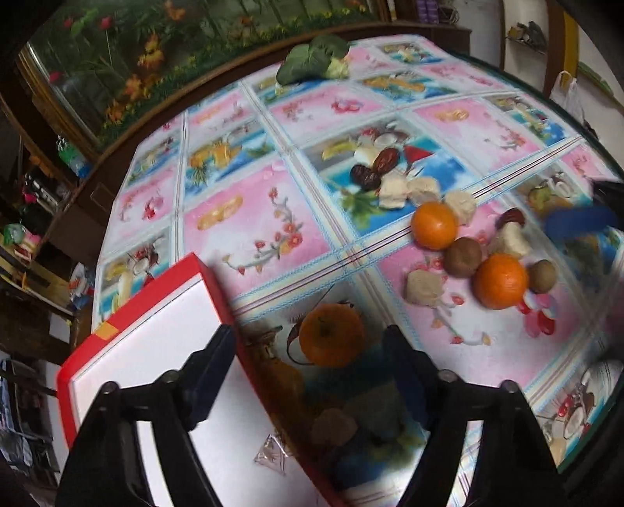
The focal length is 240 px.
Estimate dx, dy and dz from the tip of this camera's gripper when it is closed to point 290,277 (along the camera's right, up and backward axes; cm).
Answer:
(-1.3, 2.5, -3.5)

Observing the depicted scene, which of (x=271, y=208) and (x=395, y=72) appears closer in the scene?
(x=271, y=208)

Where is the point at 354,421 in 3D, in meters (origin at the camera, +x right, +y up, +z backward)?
(0.024, -0.086, -0.110)

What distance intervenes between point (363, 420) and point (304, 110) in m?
0.341

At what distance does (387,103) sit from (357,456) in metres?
0.348

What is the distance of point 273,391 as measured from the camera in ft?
0.432

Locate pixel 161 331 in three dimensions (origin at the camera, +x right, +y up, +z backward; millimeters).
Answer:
(-121, -55, -164)

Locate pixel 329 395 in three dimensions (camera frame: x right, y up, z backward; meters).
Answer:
(0.011, -0.075, -0.123)

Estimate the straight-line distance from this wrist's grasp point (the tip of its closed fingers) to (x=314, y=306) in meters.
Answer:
0.023

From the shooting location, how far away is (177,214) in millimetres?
241

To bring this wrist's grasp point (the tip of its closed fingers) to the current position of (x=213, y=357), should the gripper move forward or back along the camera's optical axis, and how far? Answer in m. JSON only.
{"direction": "back", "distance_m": 0.047}

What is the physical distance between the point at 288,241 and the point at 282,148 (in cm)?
12.8

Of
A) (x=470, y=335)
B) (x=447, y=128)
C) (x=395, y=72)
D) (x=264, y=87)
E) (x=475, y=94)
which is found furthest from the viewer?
(x=264, y=87)

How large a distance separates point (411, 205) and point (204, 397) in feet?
0.576

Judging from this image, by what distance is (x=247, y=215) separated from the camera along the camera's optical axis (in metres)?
0.206

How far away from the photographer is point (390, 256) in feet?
0.502

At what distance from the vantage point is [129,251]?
0.236 m

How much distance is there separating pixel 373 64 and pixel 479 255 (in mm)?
441

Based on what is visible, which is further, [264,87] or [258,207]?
[264,87]

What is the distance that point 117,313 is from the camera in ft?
0.506

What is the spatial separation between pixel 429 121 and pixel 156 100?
1.246 m

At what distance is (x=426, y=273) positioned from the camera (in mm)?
128

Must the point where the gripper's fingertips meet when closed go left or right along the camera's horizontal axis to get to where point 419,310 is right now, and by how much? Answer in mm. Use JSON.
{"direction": "right", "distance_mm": 66}

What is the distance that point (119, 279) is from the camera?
216 mm

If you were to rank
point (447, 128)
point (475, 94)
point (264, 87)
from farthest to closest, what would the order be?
point (264, 87), point (475, 94), point (447, 128)

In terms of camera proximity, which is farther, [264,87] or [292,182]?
[264,87]

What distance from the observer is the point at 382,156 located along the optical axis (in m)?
0.181
